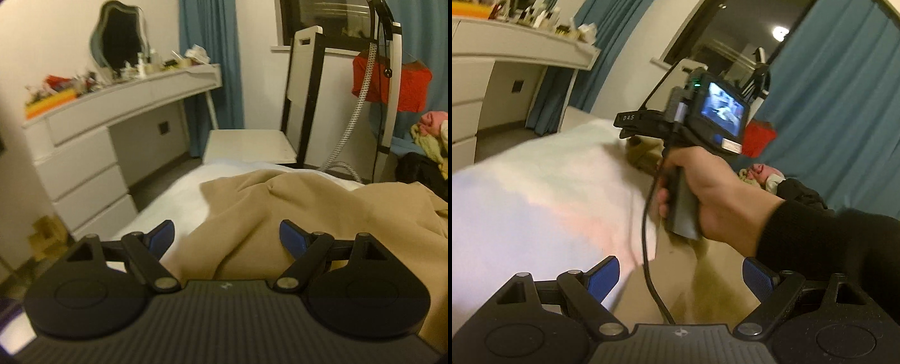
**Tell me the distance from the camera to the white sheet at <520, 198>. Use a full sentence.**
The estimated depth of the white sheet at <520, 198> from the camera is 19.4 cm.

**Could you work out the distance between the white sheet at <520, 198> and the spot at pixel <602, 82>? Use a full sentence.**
distance from the white sheet at <520, 198> to the spot at pixel <602, 82> is roughly 151.0 cm

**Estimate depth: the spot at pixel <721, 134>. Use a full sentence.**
The distance from the camera to the spot at pixel <721, 134> is 27.6 cm.

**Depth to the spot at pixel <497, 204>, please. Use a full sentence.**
The depth at the spot at pixel <497, 204> is 17.1 cm.

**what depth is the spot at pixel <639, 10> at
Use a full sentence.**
The z-distance from the camera to the spot at pixel <639, 10> is 126.6 cm.

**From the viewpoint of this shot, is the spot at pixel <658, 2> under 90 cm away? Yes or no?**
No.

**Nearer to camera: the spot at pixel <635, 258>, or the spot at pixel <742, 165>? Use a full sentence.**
From the camera's viewpoint, the closer of the spot at pixel <635, 258> and the spot at pixel <742, 165> is the spot at pixel <635, 258>.

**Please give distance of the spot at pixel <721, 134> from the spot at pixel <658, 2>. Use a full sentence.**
The distance separating the spot at pixel <721, 134> and the spot at pixel <658, 2> is roughly 161.1 cm.

